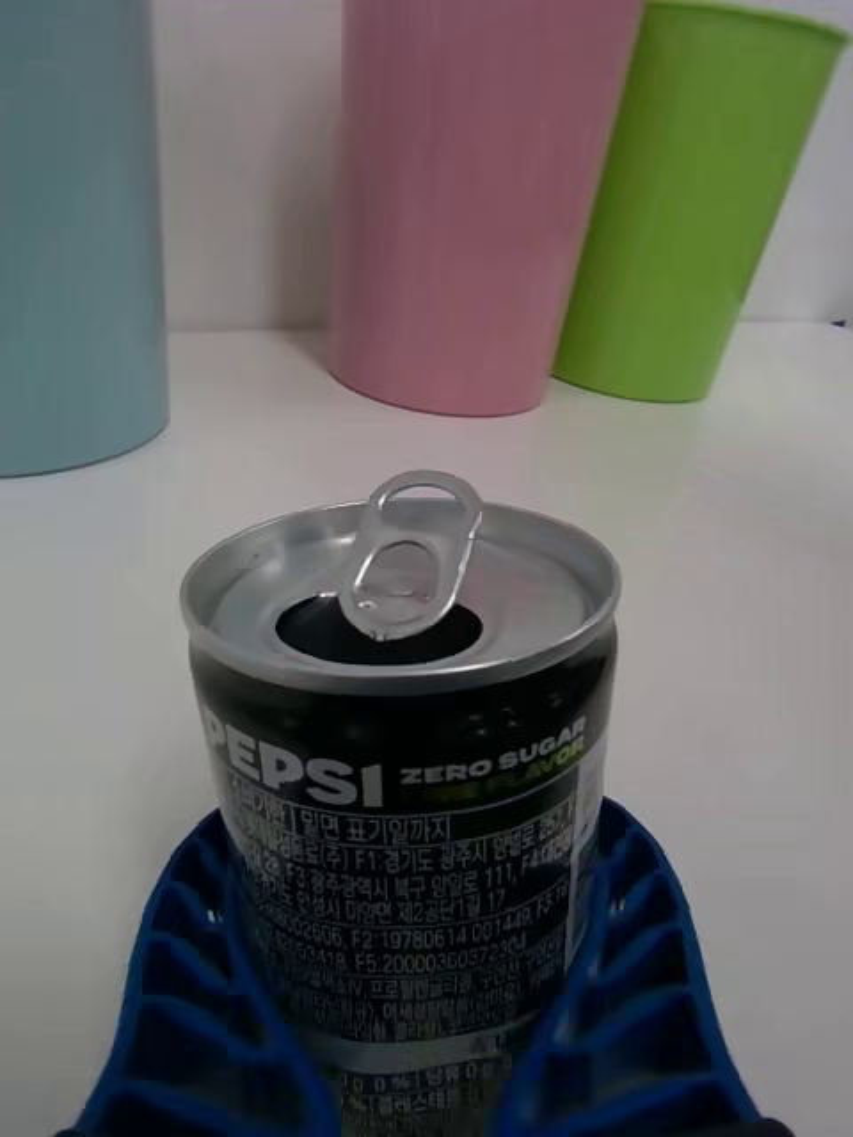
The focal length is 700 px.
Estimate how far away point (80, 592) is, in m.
0.237
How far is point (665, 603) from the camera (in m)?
0.276
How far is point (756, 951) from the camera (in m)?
0.157
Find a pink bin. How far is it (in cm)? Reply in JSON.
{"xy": [470, 171], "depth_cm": 34.9}
